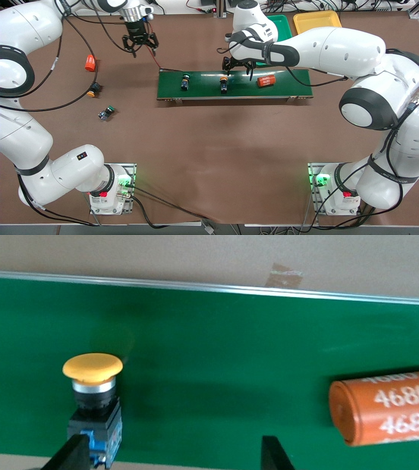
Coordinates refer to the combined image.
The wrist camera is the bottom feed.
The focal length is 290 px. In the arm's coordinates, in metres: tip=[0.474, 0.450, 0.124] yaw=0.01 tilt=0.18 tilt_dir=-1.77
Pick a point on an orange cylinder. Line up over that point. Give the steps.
Orange cylinder: at (385, 408)
Going straight down, the gripper lands at: (185, 392)
Error right in the image ~ 0.133 m
Error up in the image ~ 0.003 m
Image right, in the arm's axes = (cos(yaw), sin(yaw)) = (cos(0.01), sin(0.01)) = (1.000, 0.010)
Image up, in the arm's axes = (-sin(yaw), cos(yaw)) = (-0.010, 1.000)
Move = error right * image right + error up * image up = 0.133 * (1.000, 0.010) + 0.003 * (-0.010, 1.000) = (0.133, 0.004) m
New position = tip + move = (0.474, 0.450) + (0.133, 0.004) = (0.607, 0.454) m
Distance to move = sqrt(0.133**2 + 0.004**2) = 0.133 m
Lined up to begin with (within 0.02 m)? 0.133 >= 0.02, so no
